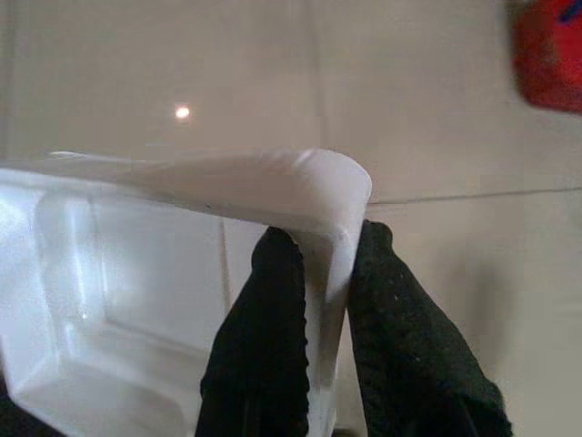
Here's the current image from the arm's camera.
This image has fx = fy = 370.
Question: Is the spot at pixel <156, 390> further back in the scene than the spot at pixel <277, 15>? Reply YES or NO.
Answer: NO

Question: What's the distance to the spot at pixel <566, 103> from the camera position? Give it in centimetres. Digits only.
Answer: 66.5

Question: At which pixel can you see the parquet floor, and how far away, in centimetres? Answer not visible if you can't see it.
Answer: not visible

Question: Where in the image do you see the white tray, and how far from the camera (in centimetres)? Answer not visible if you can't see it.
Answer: <137, 273>, 20.2 cm

